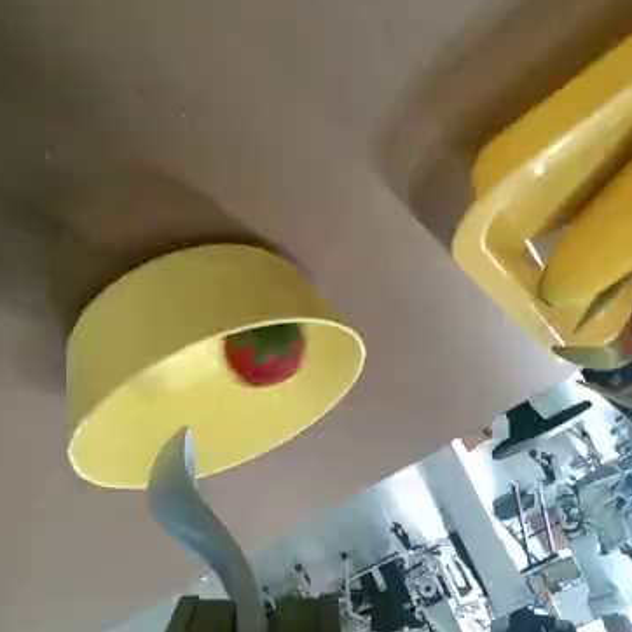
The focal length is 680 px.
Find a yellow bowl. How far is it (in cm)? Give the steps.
Pixel: (154, 330)
Endpoints: (68, 417), (326, 306)
Apparent span = √((326 - 68)² + (417 - 306)²) = 281 px
Real span ≈ 9.6 cm
Distance from the camera = focal length × real span / apparent span = 680 × 9.6 / 281 = 23.2 cm
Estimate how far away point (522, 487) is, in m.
5.548
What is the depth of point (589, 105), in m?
0.219
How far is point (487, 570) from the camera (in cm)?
215.2
